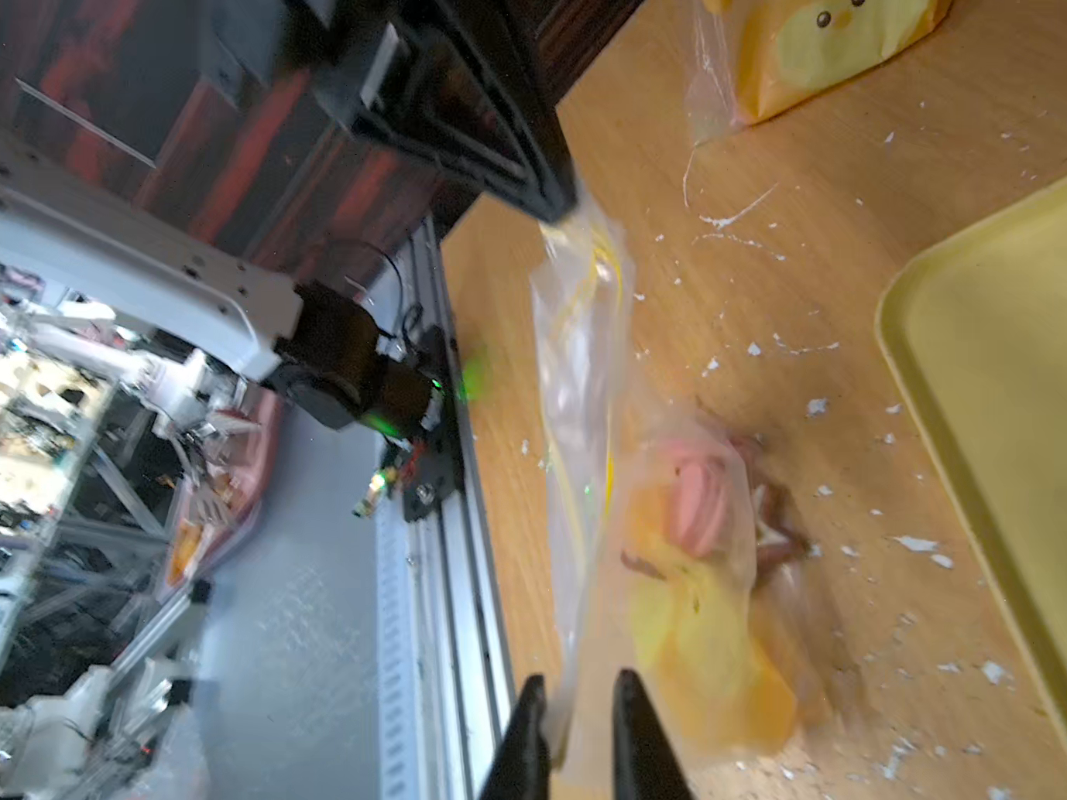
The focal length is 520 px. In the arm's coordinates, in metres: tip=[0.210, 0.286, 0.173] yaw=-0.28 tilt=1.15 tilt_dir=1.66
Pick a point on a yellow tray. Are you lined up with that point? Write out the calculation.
Yellow tray: at (1020, 345)
Where the gripper would land if it went straight down: (835, 730)
Error right in the picture ≈ 0.102 m
Error up in the picture ≈ 0.122 m
Picture right, in the arm's axes = (cos(yaw), sin(yaw)) = (cos(-0.28), sin(-0.28)) = (0.961, -0.276)
Picture up, in the arm's axes = (-sin(yaw), cos(yaw)) = (0.276, 0.961)
Move = error right × picture right + error up × picture up = 0.102 × (0.961, -0.276) + 0.122 × (0.276, 0.961) = (0.132, 0.089) m
Target = tip + move = (0.210, 0.286) + (0.132, 0.089) = (0.342, 0.375) m
Distance to move = √(0.132² + 0.089²) = 0.159 m
Lined up (within 0.02 m)? 0.159 ≥ 0.02, so no
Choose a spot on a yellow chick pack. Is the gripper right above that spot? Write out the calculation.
Yellow chick pack: at (798, 13)
Where the gripper would land if it went straight down: (835, 730)
Error right in the picture ≈ 0.078 m (measured parallel to the ground, though from here the point appears left of the landing spot)
Error up in the picture ≈ 0.341 m
Picture right, in the arm's axes = (cos(yaw), sin(yaw)) = (cos(-0.28), sin(-0.28)) = (0.961, -0.276)
Picture up, in the arm's axes = (-sin(yaw), cos(yaw)) = (0.276, 0.961)
Move = error right × picture right + error up × picture up = 0.078 × (0.961, -0.276) + 0.341 × (0.276, 0.961) = (0.169, 0.306) m
Target = tip + move = (0.210, 0.286) + (0.169, 0.306) = (0.379, 0.592) m
Distance to move = √(0.169² + 0.306²) = 0.350 m
Lined up (within 0.02 m)? 0.350 ≥ 0.02, so no
